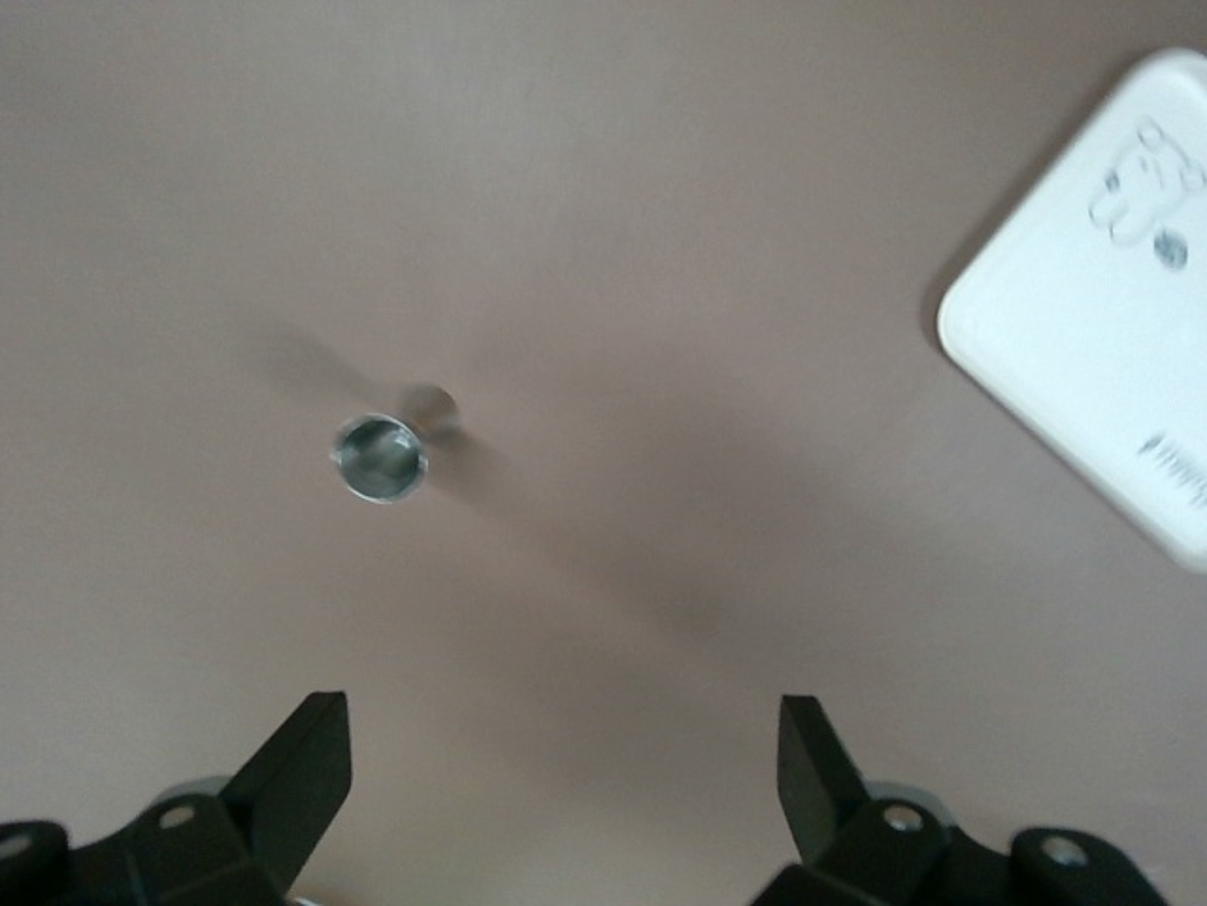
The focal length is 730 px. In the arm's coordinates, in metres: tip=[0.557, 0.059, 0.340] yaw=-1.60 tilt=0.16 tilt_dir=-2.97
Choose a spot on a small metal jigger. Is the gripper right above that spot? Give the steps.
Small metal jigger: pixel (380, 453)
Spot straight below the gripper: (577, 428)
Offset right in the picture ≈ -0.106 m
Offset up in the picture ≈ 0.009 m (as if seen from straight overhead; perspective puts the point's pixel below the landing spot)
Picture right, in the arm's axes = (cos(yaw), sin(yaw)) = (cos(-1.60), sin(-1.60)) = (-0.029, -1.000)
Picture up, in the arm's axes = (-sin(yaw), cos(yaw)) = (1.000, -0.029)
Move = offset right × picture right + offset up × picture up = -0.106 × (-0.029, -1.000) + 0.009 × (1.000, -0.029) = (0.012, 0.106) m
Target = tip + move = (0.557, 0.059) + (0.012, 0.106) = (0.569, 0.165) m
Length of the move = √(0.012² + 0.106²) = 0.107 m
Lined up (within 0.02 m)? 0.107 ≥ 0.02, so no
